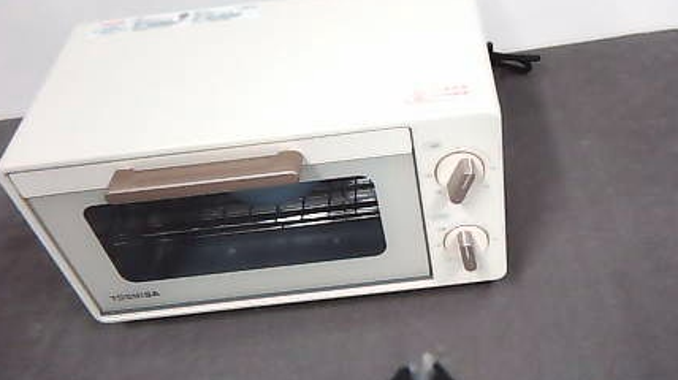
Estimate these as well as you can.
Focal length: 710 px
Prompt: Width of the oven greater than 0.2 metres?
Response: yes

